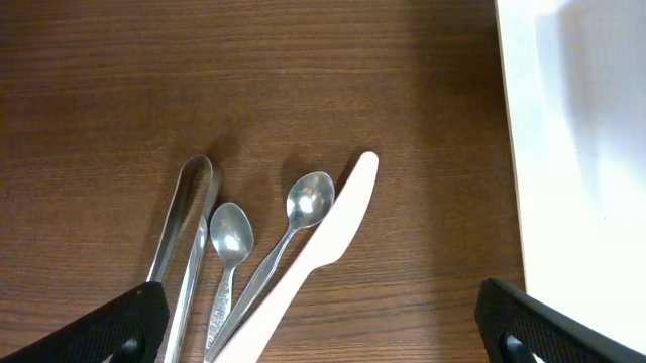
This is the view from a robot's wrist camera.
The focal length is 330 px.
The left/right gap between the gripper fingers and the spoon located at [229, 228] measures 5.5 centimeters left.
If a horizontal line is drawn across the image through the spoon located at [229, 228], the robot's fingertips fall below it.
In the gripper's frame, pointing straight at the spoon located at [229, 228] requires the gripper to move down.
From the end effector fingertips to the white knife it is 11.3 centimeters.
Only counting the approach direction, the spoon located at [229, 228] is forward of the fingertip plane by 9.2 centimeters.
